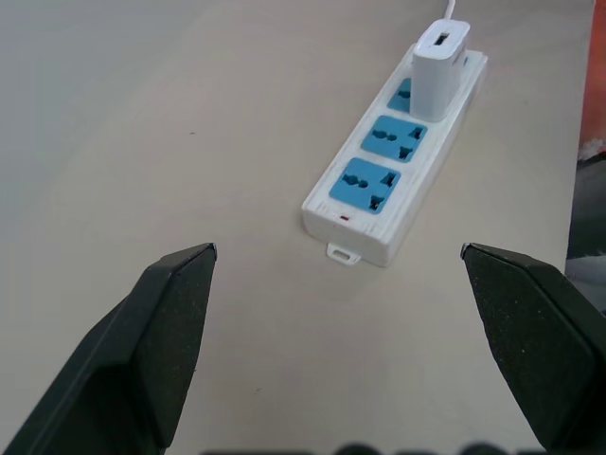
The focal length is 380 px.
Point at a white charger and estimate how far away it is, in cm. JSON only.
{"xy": [437, 66], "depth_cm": 21.4}
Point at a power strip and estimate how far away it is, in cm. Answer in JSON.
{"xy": [398, 166], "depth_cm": 23.4}
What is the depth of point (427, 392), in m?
0.190
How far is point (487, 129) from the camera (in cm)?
28.0
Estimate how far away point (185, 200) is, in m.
0.287
